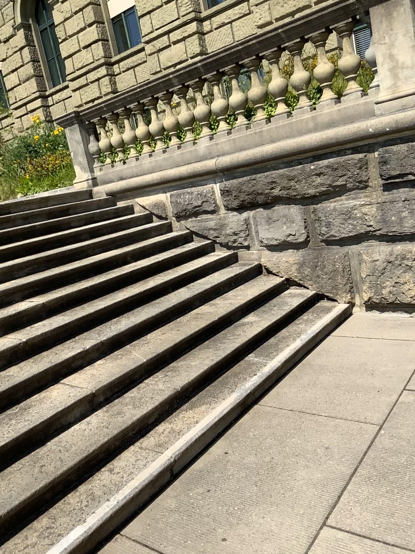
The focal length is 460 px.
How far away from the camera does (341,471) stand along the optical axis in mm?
2330

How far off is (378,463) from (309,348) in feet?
5.43

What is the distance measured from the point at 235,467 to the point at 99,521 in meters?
0.77

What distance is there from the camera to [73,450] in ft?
8.26

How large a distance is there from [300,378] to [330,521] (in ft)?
4.79

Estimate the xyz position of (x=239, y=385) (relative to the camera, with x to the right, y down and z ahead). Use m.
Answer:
(0.24, 0.81, 3.28)

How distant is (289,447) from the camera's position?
2.62m

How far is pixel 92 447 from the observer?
100 inches

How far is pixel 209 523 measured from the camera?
2.16 m

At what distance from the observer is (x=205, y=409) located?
299cm

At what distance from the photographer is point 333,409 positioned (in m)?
2.94

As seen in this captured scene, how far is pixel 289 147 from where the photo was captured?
15.2 feet

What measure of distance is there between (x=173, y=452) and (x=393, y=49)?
3630 mm

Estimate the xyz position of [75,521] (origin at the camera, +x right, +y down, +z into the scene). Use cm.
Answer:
(-62, 120, 220)

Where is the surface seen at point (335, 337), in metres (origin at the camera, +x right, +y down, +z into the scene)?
(1.14, 0.59, 4.09)

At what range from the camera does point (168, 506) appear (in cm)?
233
